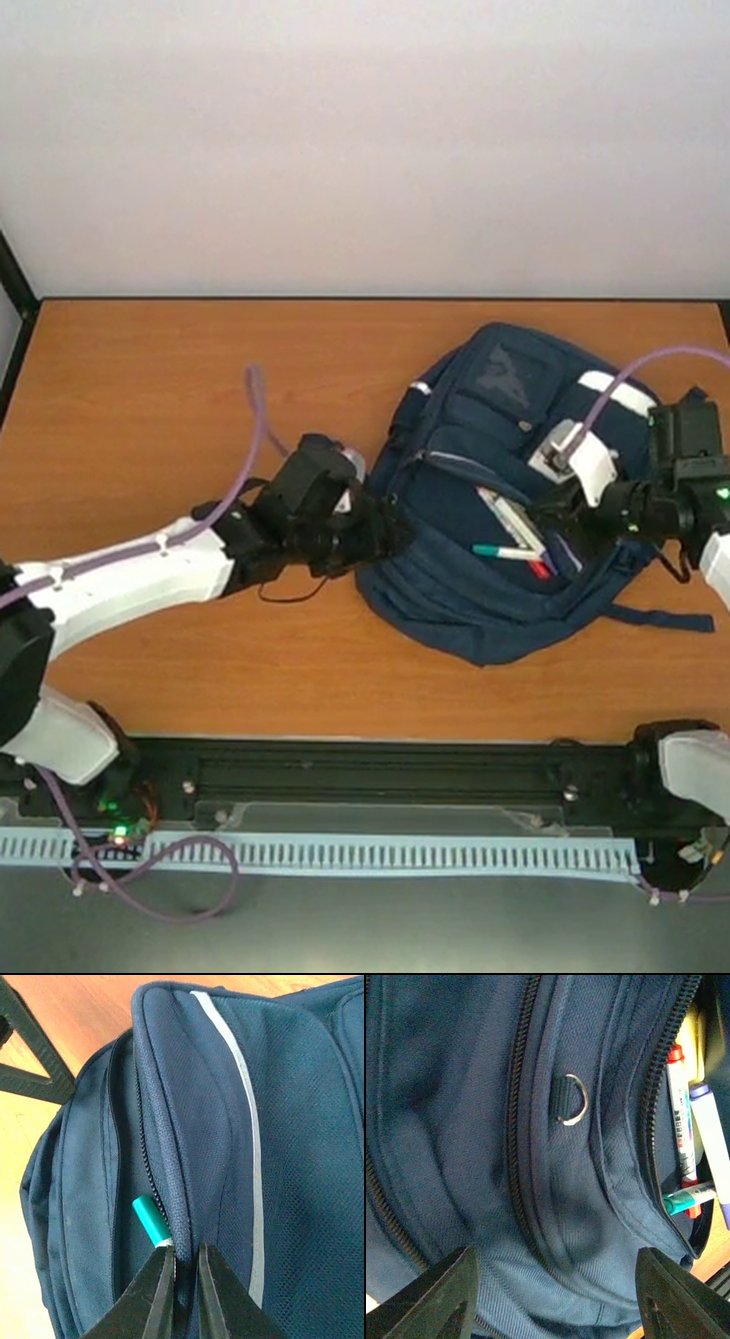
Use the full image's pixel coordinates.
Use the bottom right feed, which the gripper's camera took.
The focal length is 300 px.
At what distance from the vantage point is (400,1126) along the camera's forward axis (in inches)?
5.07

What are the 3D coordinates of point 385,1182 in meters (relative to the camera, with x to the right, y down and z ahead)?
(-0.069, 0.011, 0.126)

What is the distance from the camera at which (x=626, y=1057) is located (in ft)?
0.472

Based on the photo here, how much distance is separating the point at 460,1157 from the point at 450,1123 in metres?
0.016

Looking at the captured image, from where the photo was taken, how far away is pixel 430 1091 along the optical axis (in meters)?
0.134

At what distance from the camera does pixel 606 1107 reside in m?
0.146

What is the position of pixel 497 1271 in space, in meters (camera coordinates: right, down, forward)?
(-0.024, 0.053, 0.139)

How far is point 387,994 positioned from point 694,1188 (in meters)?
0.220

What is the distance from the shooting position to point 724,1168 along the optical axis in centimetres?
19.7

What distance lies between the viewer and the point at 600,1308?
17.5cm

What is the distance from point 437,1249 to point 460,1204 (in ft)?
0.071

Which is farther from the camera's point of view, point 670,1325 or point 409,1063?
point 409,1063

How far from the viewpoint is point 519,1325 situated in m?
0.146

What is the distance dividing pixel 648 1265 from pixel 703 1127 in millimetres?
141

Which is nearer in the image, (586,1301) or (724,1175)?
(586,1301)

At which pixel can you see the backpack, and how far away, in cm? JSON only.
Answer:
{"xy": [446, 1126], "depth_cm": 13.4}

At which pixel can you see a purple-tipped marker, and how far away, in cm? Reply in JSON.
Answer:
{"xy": [716, 1157], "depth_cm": 19.4}

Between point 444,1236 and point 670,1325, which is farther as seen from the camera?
point 444,1236

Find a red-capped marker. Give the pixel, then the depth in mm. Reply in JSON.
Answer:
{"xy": [681, 1118], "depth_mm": 188}

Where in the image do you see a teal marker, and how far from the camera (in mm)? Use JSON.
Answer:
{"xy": [687, 1196], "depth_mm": 212}

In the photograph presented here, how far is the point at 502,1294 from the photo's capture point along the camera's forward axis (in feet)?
0.460
